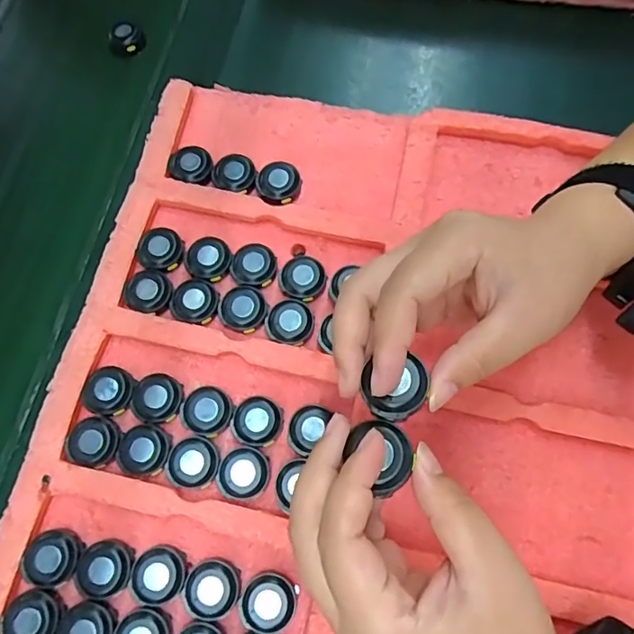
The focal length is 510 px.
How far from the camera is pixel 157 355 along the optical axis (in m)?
0.332

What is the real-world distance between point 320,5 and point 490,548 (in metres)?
0.440

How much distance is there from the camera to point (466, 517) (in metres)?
0.195

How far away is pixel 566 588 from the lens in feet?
0.903

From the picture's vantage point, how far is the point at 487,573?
0.615ft

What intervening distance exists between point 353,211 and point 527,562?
240 mm

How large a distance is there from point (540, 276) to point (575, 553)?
0.573 ft

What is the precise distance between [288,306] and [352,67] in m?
0.234

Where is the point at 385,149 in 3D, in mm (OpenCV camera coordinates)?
(50, -121, 371)

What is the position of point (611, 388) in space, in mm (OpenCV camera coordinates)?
(180, 44, 315)

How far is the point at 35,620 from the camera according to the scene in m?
0.275

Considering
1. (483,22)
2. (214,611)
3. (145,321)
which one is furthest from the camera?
(483,22)

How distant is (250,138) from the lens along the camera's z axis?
37.6 cm

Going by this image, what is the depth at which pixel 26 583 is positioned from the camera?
0.285m

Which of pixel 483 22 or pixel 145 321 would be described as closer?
pixel 145 321

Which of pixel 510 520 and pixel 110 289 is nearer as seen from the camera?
pixel 510 520

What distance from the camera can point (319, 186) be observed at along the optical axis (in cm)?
36.5

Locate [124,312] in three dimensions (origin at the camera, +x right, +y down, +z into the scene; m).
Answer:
(-0.123, -0.003, 0.328)

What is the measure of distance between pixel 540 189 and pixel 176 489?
1.012 ft

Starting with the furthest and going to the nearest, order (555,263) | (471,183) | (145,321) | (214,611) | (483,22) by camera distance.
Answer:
(483,22) → (471,183) → (145,321) → (214,611) → (555,263)

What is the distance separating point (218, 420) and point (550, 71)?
1.302 ft

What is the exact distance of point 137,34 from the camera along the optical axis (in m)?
0.436
